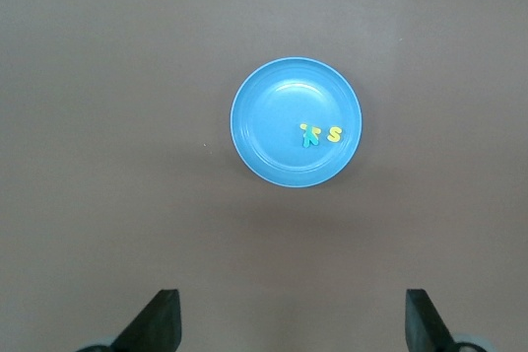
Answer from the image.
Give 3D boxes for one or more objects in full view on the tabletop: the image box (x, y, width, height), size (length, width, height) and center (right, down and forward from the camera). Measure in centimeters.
- blue plate: [231, 57, 131, 130], [19.4, 19.1, 2.1], [5.0, -8.1, 58.5] cm

